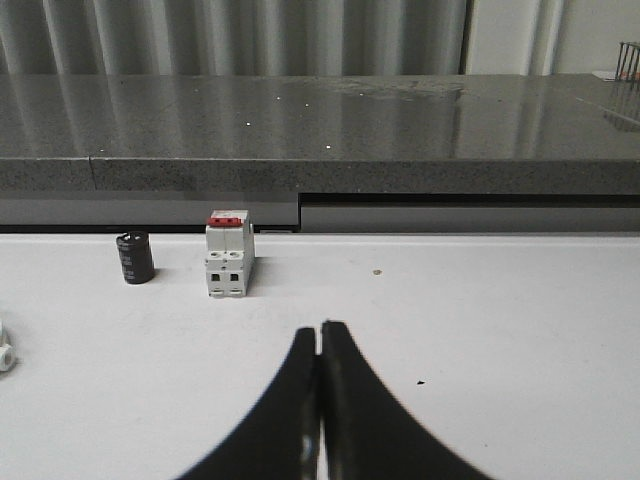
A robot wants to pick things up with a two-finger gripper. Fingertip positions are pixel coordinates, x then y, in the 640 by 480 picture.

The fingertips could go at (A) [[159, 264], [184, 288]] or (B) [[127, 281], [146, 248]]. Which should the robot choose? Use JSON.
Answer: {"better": "B", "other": "finger_hits_object"}

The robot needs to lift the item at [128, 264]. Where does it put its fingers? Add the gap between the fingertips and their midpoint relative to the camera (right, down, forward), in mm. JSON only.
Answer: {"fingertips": [[109, 269], [163, 259]], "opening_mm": 51, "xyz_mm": [-181, 36, 498]}

